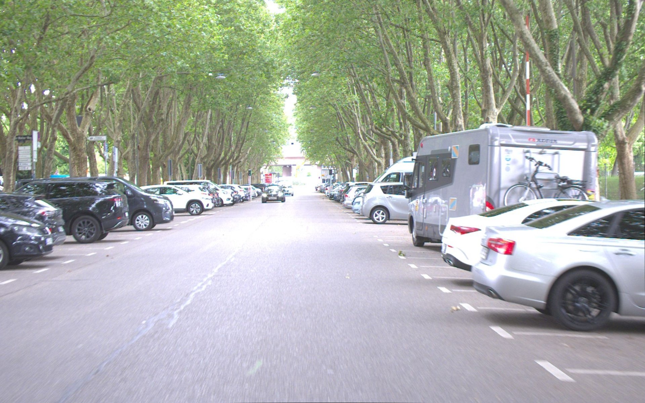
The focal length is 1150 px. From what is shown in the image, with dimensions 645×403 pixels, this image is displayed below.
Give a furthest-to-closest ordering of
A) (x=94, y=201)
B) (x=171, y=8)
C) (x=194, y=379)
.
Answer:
(x=171, y=8), (x=94, y=201), (x=194, y=379)

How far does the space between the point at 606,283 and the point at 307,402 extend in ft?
17.0

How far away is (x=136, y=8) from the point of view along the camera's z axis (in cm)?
4424

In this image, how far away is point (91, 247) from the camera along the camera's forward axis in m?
29.9

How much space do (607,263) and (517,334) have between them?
125cm

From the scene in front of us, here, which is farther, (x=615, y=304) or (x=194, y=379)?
(x=615, y=304)

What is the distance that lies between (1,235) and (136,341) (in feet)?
39.5

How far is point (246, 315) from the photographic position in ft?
44.7

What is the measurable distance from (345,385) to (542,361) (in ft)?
7.40

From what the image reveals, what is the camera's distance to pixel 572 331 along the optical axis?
1259 cm

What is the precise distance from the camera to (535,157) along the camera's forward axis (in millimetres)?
22999

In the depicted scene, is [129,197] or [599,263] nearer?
[599,263]

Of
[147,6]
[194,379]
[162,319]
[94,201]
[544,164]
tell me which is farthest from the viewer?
[147,6]

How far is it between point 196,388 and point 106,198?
2430 cm

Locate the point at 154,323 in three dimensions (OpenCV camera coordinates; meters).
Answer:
(-1.87, 1.41, 12.93)

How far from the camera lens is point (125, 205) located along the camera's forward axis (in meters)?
32.4

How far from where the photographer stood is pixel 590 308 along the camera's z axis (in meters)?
12.3

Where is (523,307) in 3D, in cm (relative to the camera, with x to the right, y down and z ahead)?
(219, 118, 1240)

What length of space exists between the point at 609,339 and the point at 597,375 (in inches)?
110

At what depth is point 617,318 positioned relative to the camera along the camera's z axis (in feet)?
40.6

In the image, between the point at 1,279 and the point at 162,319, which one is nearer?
the point at 162,319

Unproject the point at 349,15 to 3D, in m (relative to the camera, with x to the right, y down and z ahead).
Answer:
(1.39, -8.46, 53.84)

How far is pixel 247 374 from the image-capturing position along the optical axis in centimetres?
931
